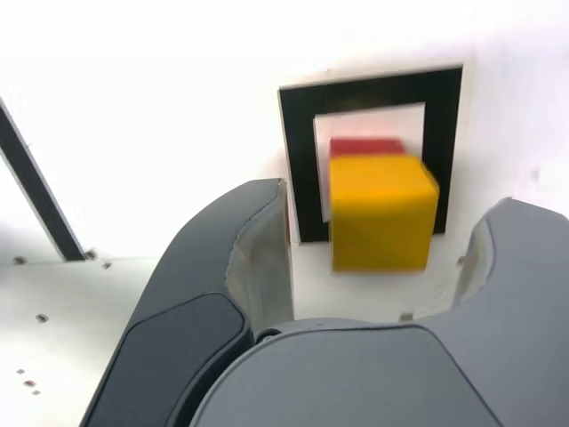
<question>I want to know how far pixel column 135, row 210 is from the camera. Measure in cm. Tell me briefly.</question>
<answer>The distance from the camera to pixel column 135, row 210 is 24.4 centimetres.</answer>
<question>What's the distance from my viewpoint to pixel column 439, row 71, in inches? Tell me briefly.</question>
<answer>Along the camera's viewing axis, pixel column 439, row 71 is 7.2 inches out.</answer>
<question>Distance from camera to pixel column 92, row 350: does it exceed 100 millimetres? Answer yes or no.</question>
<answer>yes</answer>
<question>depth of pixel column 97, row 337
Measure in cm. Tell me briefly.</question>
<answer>The camera is separated from pixel column 97, row 337 by 32.1 centimetres.</answer>
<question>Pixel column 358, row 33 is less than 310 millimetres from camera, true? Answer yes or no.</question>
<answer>yes</answer>
